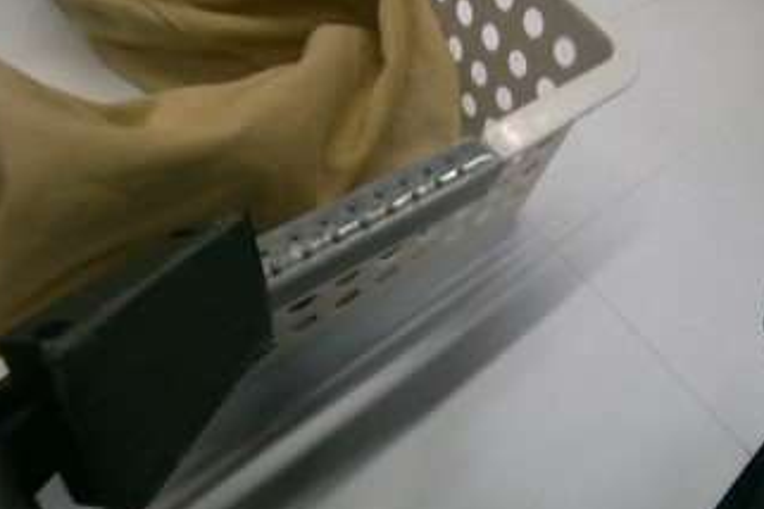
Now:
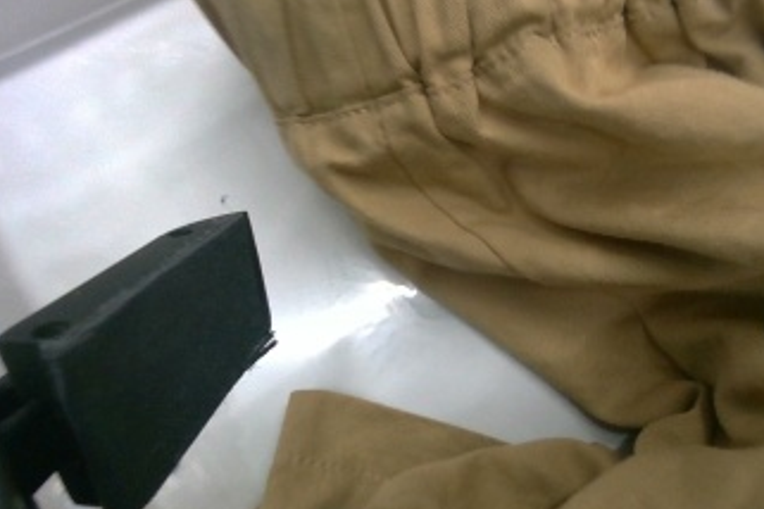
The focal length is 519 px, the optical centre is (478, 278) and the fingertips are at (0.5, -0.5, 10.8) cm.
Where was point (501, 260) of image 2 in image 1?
[164, 21]
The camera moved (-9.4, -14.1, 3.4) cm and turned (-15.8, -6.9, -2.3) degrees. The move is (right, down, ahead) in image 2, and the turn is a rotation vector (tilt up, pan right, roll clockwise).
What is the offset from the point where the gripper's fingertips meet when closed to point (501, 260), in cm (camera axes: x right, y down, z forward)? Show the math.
Same point in image 1: (164, 21)
Lens distortion: small
With the camera's turn undone = (164, 21) rotated by (15.8, 6.9, 2.3) degrees = (206, -177)
Parallax in y = -177 - 260 = -437 px
Pixels from centre = -177 - 278 = -455 px
Depth = (focal length * move down - pixels from centre * move ahead) / parallax = (519 * (-14.1) - (-455) * 3.4) / (-437) = (-7317.9 - (-1547)) / (-437) = -5770.9 / (-437) = 13.2 cm
Right of the camera = (x - centre x) * depth / focal length = (501 - 478) * 13.2 / 519 = 0.6 cm
Down from the camera = (y - centre y) * depth / focal length = (260 - 278) * 13.2 / 519 = -0.5 cm
From the fingertips = (right, down, depth) - fingertips = (0.6, -0.5, 13.2) - (0.5, -0.5, 10.8) = (0.1, 0.0, 2.4) cm
Between the fingers? no
